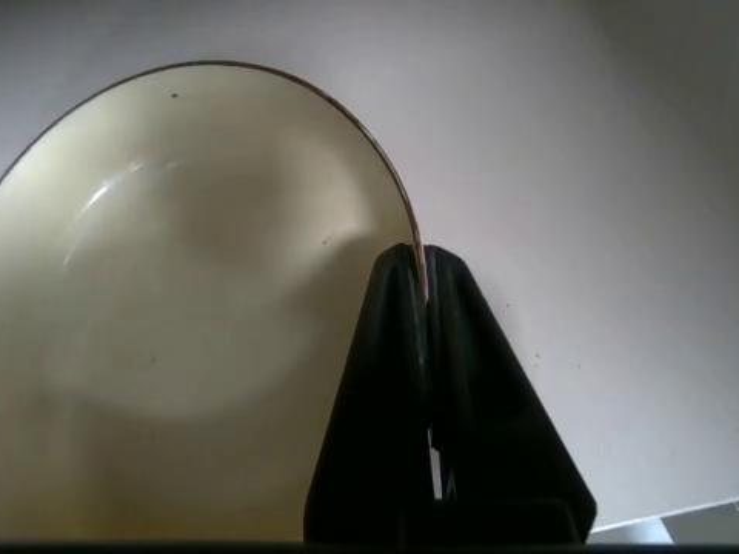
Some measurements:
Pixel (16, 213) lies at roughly 17.7 cm from the camera.
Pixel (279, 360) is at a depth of 17.1 cm.
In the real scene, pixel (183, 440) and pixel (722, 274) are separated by 18.4 cm, point to point.
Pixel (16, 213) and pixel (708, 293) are 23.1 cm apart.
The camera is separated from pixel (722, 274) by 15.6 cm.
